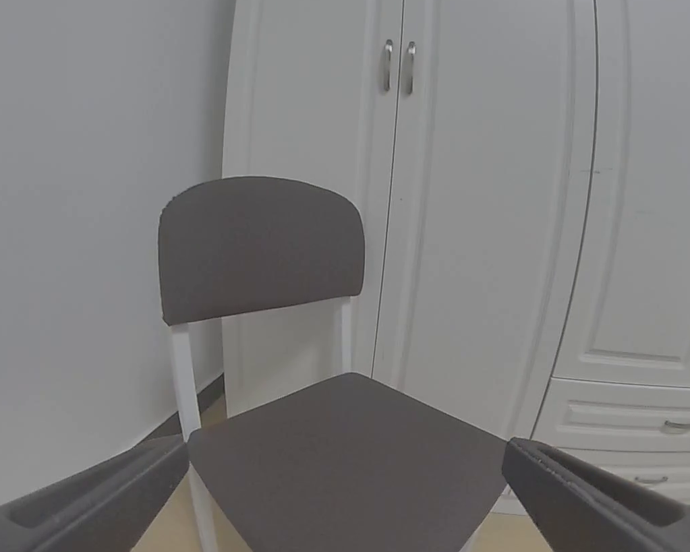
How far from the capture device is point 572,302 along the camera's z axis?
0.649m

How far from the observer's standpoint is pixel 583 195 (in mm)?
600

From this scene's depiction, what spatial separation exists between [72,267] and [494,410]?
0.983 m

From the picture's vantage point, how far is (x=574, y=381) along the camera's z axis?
2.215 feet

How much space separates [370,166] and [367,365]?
440 mm

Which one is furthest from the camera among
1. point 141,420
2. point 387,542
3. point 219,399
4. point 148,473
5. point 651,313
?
point 219,399

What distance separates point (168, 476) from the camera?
0.265 ft

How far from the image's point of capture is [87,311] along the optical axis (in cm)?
67.4

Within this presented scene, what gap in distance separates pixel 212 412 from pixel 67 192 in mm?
869

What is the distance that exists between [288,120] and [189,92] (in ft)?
1.364

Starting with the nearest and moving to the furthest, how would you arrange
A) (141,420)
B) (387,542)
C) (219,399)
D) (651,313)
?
1. (387,542)
2. (651,313)
3. (141,420)
4. (219,399)

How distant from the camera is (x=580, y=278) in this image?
0.635 m

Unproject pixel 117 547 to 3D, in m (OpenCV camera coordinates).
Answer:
(-0.051, 0.061, 0.057)

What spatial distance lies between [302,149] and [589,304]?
2.270ft

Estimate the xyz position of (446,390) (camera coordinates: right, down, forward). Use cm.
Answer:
(23.0, 26.0, 75.9)

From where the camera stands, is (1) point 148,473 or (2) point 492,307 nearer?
(1) point 148,473

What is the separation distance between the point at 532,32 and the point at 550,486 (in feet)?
2.591

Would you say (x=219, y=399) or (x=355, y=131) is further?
(x=219, y=399)

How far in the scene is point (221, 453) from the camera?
43.7 centimetres

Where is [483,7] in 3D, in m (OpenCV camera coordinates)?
(0.280, -0.538, 0.564)

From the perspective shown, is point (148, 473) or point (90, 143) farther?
point (90, 143)

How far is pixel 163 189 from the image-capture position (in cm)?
86.8

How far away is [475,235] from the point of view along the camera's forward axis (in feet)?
2.207
